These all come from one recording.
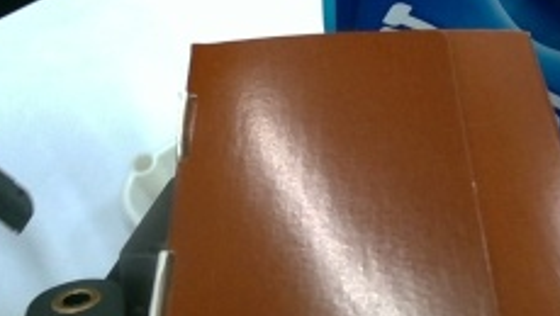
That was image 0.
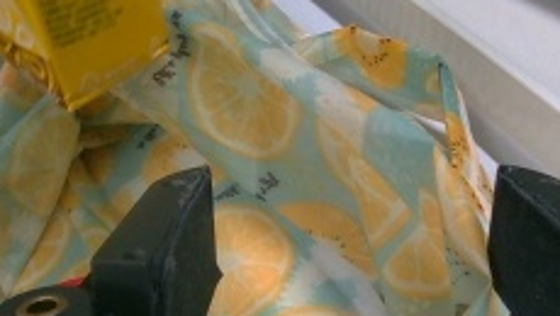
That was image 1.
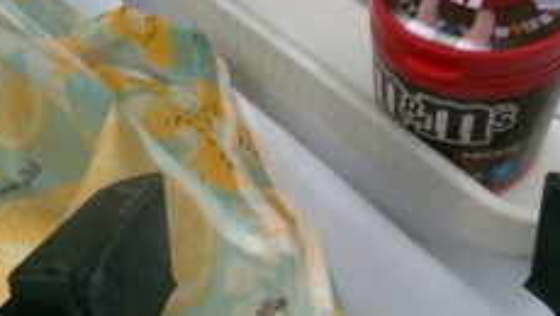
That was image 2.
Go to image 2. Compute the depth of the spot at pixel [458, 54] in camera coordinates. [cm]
13.8
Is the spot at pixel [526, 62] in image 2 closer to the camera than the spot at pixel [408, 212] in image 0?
no
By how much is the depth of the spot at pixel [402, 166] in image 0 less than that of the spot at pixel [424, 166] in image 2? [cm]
8.9
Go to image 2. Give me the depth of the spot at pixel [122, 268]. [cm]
7.8
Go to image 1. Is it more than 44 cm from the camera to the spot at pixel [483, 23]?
no
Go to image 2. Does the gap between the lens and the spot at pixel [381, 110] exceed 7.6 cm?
yes
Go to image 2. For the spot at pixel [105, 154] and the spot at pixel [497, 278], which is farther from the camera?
spot at pixel [497, 278]
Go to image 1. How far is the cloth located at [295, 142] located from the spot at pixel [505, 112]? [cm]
9.0
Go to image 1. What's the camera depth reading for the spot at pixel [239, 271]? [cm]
21.0
